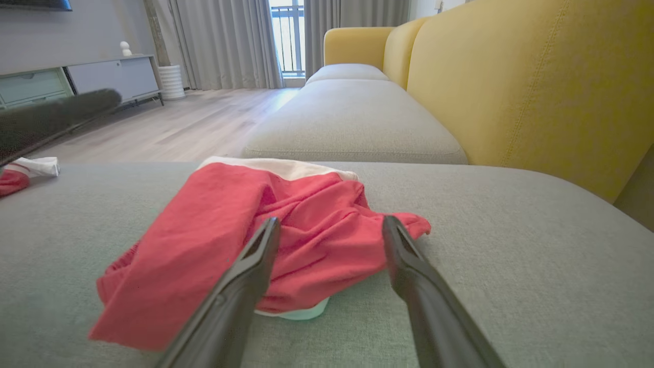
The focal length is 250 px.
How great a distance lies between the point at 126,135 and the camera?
1827mm

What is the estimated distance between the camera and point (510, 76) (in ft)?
1.572

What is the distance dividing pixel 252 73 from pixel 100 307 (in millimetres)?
3882

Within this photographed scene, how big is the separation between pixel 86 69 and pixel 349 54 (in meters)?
2.203

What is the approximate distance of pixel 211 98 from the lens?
117.00 inches

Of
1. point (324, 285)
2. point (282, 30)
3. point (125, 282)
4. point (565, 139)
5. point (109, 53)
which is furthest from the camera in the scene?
point (282, 30)

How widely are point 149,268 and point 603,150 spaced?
0.729 m

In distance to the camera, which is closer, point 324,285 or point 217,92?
point 324,285

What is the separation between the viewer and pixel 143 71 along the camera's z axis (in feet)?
7.792

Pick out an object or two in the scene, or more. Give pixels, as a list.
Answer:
- blurred dark bar (51, 119)

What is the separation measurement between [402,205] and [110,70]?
280.5cm

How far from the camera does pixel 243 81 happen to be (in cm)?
351.8

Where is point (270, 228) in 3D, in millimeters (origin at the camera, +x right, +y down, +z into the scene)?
(-22, 10, 98)

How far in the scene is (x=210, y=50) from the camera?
3.339m

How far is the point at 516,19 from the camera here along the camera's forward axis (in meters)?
0.466

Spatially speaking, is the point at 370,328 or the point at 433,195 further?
the point at 433,195

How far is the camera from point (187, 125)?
2001mm

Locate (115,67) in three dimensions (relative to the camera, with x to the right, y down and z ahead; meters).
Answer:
(-1.803, -1.164, 2.065)
